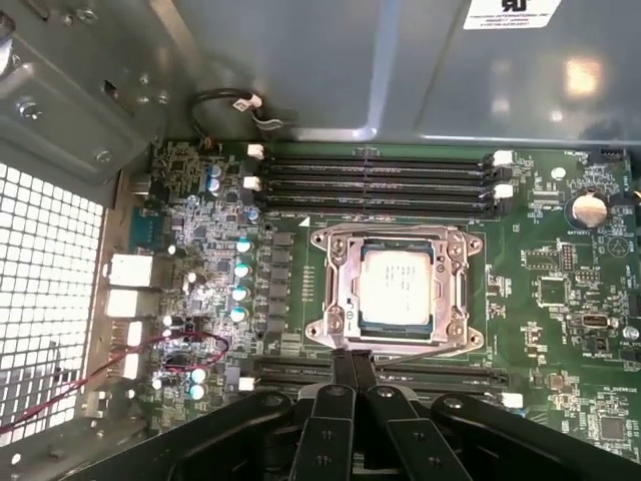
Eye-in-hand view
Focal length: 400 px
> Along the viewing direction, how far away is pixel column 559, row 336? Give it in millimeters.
226
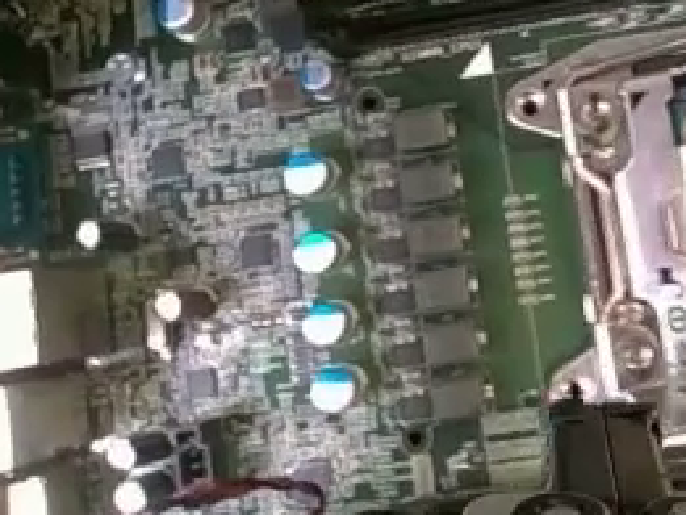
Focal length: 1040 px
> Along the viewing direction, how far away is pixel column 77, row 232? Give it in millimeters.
222
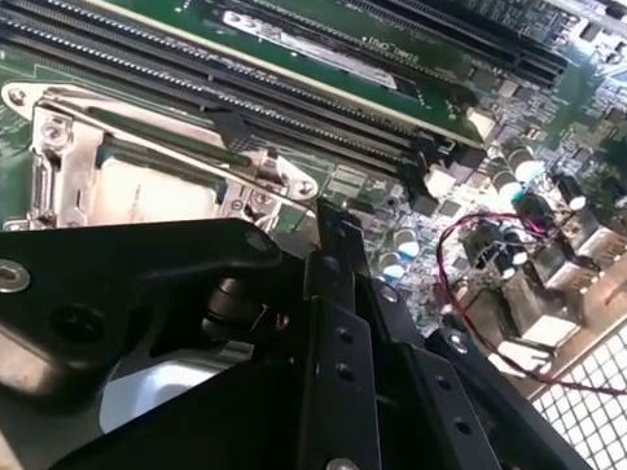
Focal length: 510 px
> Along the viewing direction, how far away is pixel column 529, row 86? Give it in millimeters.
159
